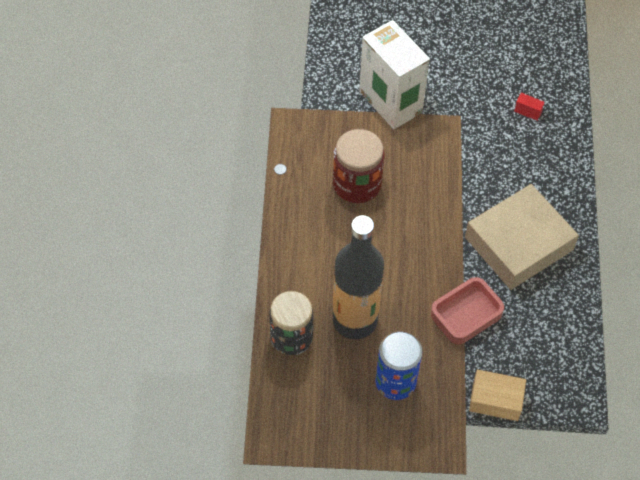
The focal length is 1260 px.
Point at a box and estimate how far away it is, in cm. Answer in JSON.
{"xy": [521, 236], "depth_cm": 212.1}
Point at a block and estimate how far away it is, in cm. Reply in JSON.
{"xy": [497, 395], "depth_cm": 198.5}
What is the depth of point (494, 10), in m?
2.440
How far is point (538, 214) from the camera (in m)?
2.144
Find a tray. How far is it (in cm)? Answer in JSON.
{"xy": [467, 310], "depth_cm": 209.9}
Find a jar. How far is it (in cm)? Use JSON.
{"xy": [291, 323], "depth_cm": 197.2}
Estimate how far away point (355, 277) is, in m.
1.904
